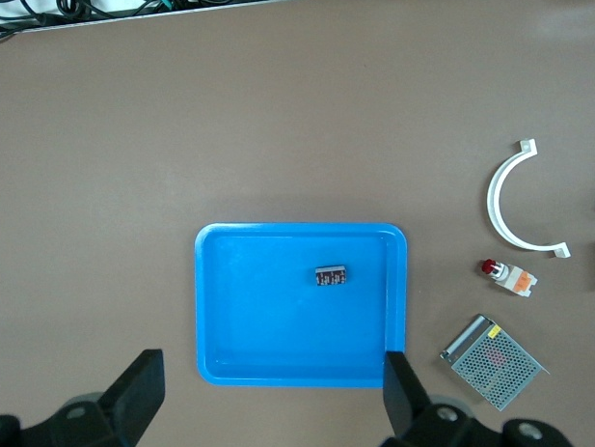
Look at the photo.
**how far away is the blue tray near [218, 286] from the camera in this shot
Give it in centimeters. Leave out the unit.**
62.0

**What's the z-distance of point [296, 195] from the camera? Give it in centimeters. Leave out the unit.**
61.5

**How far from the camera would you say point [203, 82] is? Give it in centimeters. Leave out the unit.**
61.1

